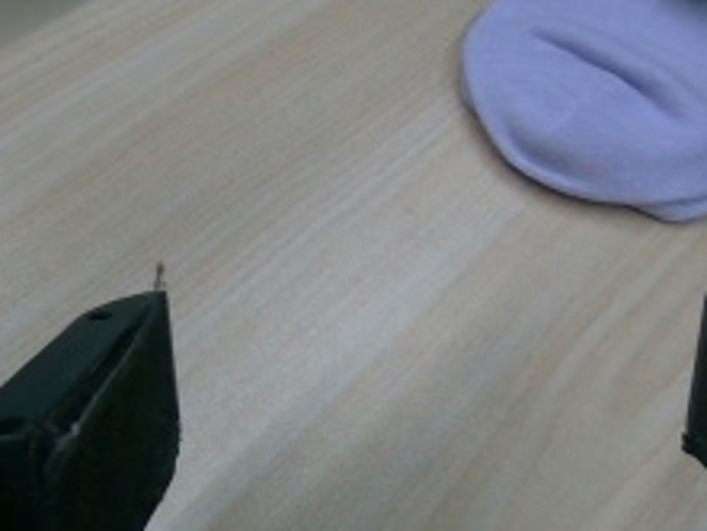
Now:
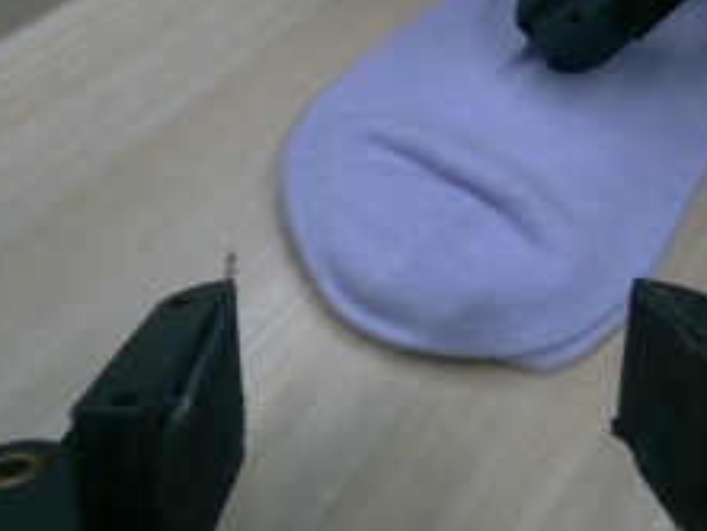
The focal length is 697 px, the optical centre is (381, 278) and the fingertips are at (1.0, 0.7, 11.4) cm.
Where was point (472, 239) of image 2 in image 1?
[622, 110]
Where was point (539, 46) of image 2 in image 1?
out of view
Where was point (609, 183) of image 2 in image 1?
out of view
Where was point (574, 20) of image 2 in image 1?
out of view
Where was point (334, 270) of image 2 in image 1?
[509, 128]
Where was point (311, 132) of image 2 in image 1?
[487, 27]
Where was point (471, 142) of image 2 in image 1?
[621, 39]
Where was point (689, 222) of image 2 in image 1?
out of view
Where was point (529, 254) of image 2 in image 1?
[670, 125]
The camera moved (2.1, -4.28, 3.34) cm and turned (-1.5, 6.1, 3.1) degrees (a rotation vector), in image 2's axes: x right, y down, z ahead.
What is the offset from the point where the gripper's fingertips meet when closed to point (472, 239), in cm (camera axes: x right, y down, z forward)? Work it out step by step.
Same point in image 1: (622, 110)
Lens distortion: small
Without the rotation = (622, 110) rotated by (1.5, -6.1, -3.1) degrees = (533, 85)
Disparity in y = 85 - 239 = -154 px
Pixels from centre = 85 - 278 = -193 px
Depth = (focal length · move down - pixels from centre · move ahead) / disparity = (697 · (-4.28) - (-193) · 3.34) / (-154) = (-2983.16 - (-644.62)) / (-154) = -2338.54 / (-154) = 15.2 cm
Right of the camera = (x - centre x) · depth / focal length = (472 - 381) · 15.2 / 697 = 2.0 cm
Down from the camera = (y - centre y) · depth / focal length = (239 - 278) · 15.2 / 697 = -0.9 cm
Offset = (right, down, depth) - fingertips = (2.0, -0.9, 15.2) - (1.0, 0.7, 11.4) = (1.0, -1.6, 3.8) cm
Between the fingers? no
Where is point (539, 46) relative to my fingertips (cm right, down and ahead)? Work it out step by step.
Same point in image 1: out of view, so can't triangulate
Estimated depth ≈ 17.2 cm
Right of the camera = (x - centre x) · depth / focal length = (539 - 381) · 17.2 / 697 = 3.9 cm
Down from the camera = (y - centre y) · depth / focal length = (46 - 278) · 17.2 / 697 = -5.7 cm
Offset = (right, down, depth) - fingertips = (3.9, -5.7, 17.2) - (1.0, 0.7, 11.4) = (2.9, -6.4, 5.8) cm
Between the fingers? no
